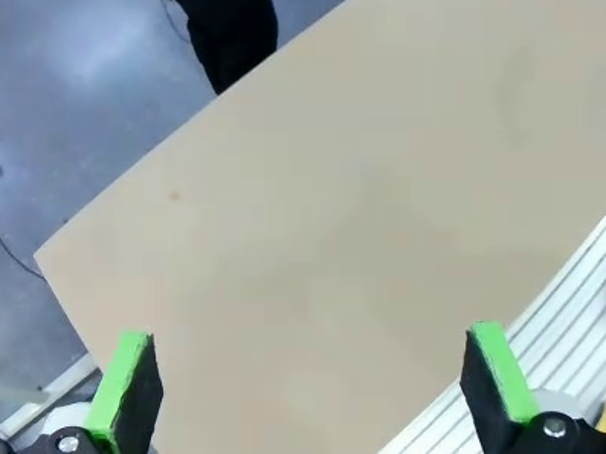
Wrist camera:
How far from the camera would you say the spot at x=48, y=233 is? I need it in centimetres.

194.9

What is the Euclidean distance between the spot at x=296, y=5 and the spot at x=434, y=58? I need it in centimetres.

142.8

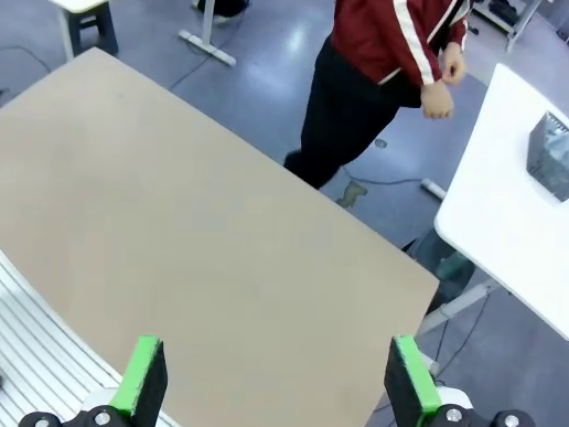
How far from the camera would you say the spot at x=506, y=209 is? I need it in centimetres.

110.1

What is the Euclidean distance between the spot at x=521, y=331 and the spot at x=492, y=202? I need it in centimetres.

128.0

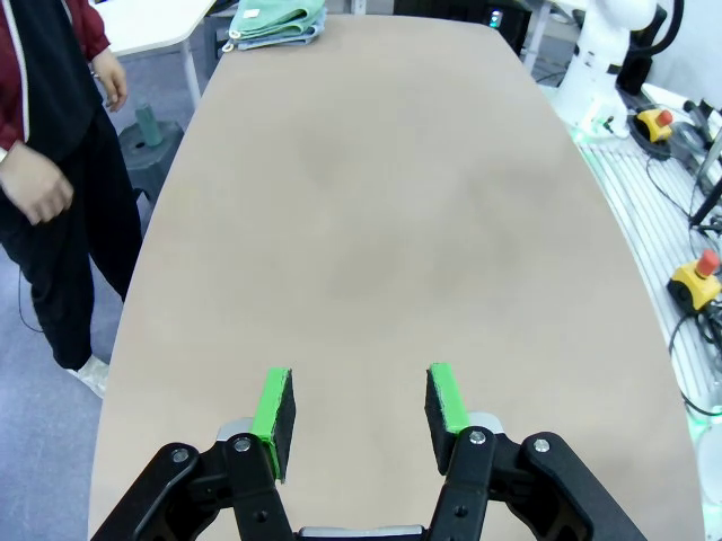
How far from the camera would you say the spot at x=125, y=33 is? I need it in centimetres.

80.8

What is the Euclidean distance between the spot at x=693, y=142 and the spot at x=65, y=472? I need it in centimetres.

213.7

